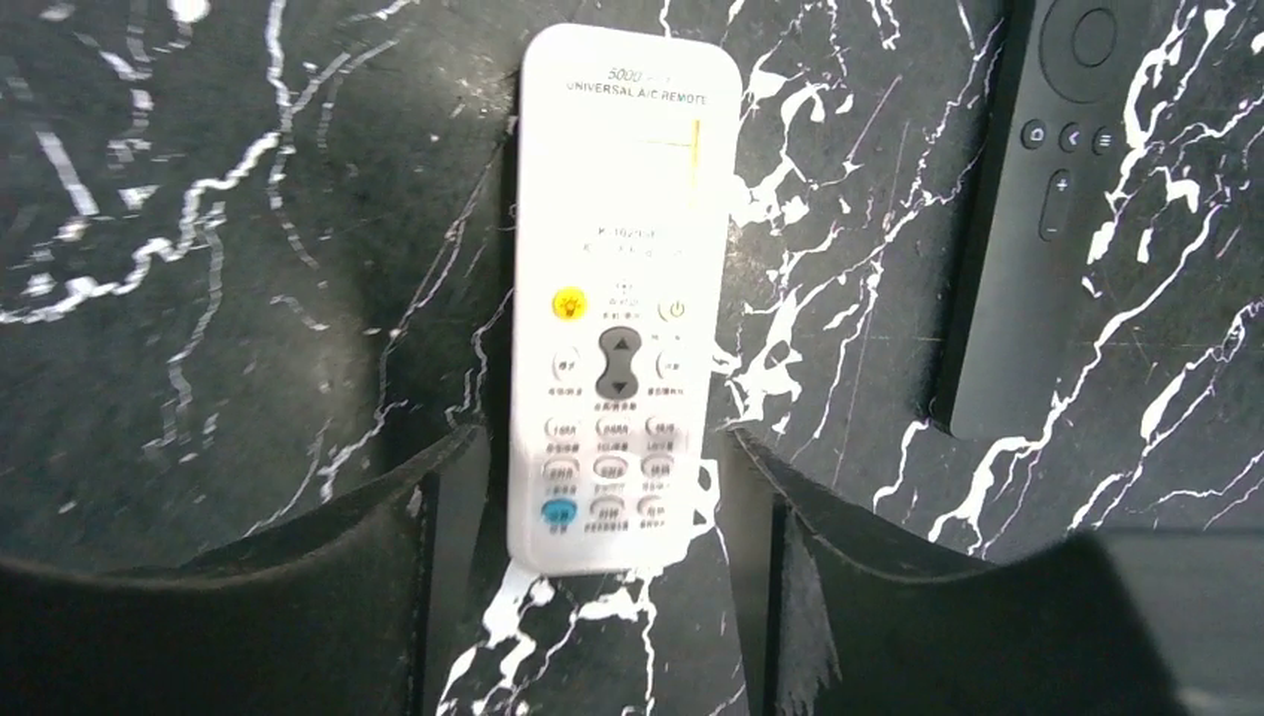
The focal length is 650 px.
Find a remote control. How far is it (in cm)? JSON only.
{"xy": [629, 103], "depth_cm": 13.9}
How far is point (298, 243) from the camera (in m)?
0.15
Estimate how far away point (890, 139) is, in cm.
17.9
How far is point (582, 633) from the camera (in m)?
0.20
